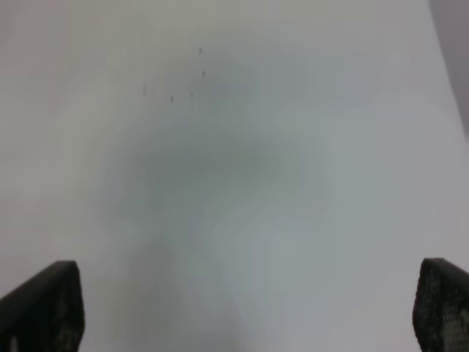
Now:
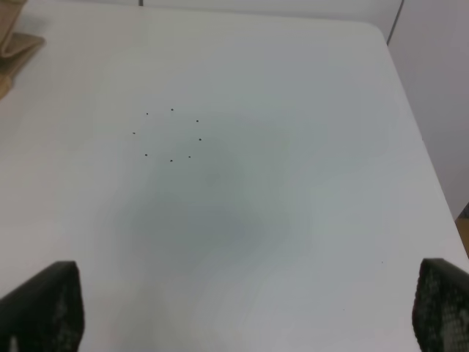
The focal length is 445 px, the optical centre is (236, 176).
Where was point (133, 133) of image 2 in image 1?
[128, 75]
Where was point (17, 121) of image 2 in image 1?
[2, 62]
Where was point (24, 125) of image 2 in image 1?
[10, 66]
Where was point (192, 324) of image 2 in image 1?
[193, 283]
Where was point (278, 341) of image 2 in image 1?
[282, 300]
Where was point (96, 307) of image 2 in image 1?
[93, 265]
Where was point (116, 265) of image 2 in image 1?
[113, 221]
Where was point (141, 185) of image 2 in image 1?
[137, 135]
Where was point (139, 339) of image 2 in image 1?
[138, 298]
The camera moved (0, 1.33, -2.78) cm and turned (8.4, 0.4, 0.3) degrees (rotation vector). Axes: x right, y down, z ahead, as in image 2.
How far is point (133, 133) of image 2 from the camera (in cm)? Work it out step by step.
In image 1: (128, 75)
Lens distortion: small
With the camera's turn undone = (128, 75) rotated by (-8.4, -0.4, -0.3) degrees = (127, 142)
Parallax in y = 142 - 133 = 9 px, too small to triangulate
Depth ≈ 47.7 cm
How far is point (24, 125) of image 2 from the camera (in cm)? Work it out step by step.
In image 1: (10, 66)
Lens distortion: small
With the camera's turn undone = (10, 66) rotated by (-8.4, -0.4, -0.3) degrees = (11, 134)
Parallax in x = 11 - 24 = -13 px
Pixels from centre = 11 - 236 = -225 px
Depth = (focal length * move right - pixels from centre * move ahead) / parallax = (445 * 0 - (-225) * (-2.78)) / (-13) = (0 - 625.5) / (-13) = -625.5 / (-13) = 48.1 cm
